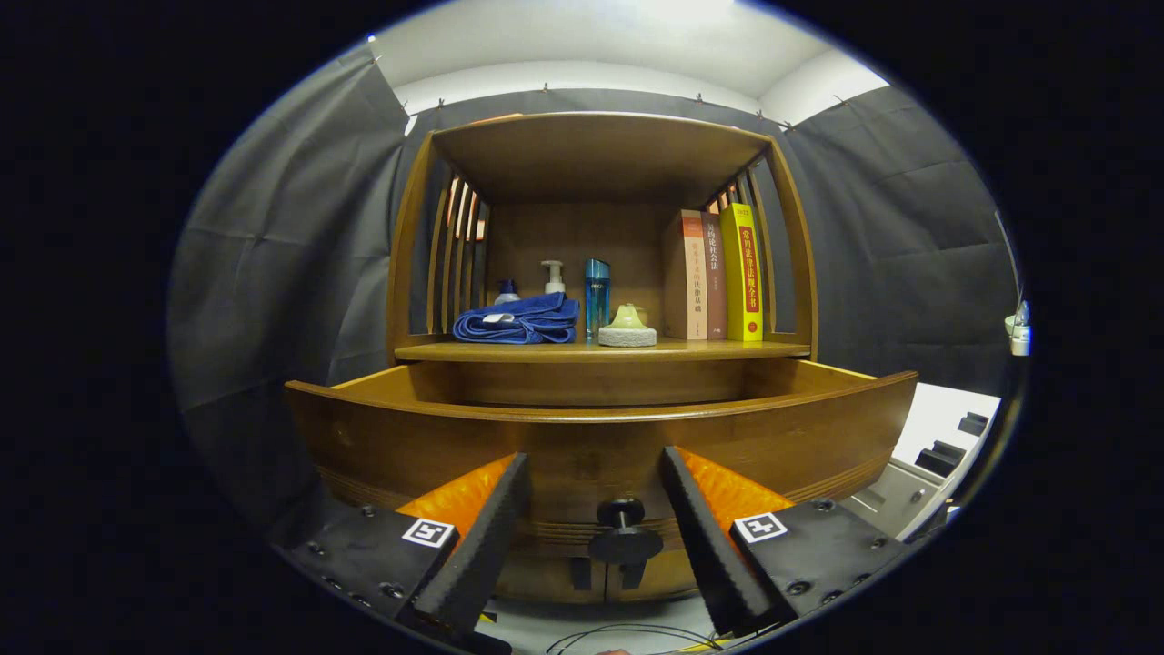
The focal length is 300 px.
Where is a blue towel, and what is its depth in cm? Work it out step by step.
Position in the image: (543, 321)
Edge pixels: (456, 320), (577, 317)
Apparent size = √((577 − 456)² + (320 − 317)²) = 121 px
True size ≈ 20.3 cm
Distance from the camera = focal length × true size / apparent size = 300 × 20.3 / 121 = 50.3 cm
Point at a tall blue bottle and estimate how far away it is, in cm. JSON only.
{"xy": [596, 267], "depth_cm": 66.0}
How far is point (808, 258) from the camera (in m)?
0.331
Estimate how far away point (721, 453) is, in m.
0.154
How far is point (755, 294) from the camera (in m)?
0.468
